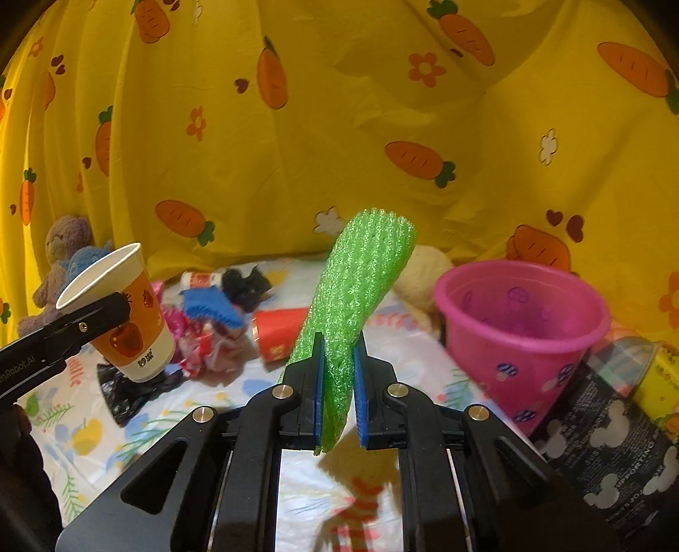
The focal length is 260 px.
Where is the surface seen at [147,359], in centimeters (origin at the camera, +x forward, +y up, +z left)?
(13.7, -5.5, 12.9)

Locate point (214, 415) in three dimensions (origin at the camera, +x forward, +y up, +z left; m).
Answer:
(0.063, -0.040, 0.036)

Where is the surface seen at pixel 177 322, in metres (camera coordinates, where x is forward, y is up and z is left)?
(0.334, -0.066, 0.238)

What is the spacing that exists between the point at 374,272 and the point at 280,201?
40.9 centimetres

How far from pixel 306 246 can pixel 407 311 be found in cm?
27.3

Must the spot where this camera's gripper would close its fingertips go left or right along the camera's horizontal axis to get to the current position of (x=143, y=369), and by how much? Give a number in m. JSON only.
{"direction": "left", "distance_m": 0.135}

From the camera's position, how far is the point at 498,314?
0.380m

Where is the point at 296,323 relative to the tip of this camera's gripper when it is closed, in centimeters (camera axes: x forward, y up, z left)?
(18.2, -1.8, 5.1)

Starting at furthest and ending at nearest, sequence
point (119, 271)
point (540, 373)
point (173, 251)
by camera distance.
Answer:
point (173, 251) → point (540, 373) → point (119, 271)

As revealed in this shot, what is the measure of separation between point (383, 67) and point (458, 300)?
1.627 feet

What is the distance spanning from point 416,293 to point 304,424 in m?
0.450

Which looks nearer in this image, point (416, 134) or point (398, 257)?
point (398, 257)

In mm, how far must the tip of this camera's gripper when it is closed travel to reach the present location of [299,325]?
189

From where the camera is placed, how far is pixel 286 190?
1.530ft

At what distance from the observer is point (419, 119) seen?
1.585 feet

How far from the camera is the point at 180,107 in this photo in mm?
427

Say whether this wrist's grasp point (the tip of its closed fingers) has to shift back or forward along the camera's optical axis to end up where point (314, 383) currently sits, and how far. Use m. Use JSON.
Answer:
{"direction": "back", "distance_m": 0.047}

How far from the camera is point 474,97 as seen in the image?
17.06 inches

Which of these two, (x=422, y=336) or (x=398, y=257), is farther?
(x=422, y=336)

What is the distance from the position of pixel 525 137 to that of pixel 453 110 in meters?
0.175

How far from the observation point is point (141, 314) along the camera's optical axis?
0.133m

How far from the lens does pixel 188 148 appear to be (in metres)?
0.474

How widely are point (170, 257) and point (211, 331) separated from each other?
39.0cm

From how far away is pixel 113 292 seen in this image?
0.112 metres

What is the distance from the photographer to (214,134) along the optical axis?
0.432 m

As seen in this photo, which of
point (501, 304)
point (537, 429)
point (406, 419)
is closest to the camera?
point (406, 419)

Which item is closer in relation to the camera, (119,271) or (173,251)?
(119,271)
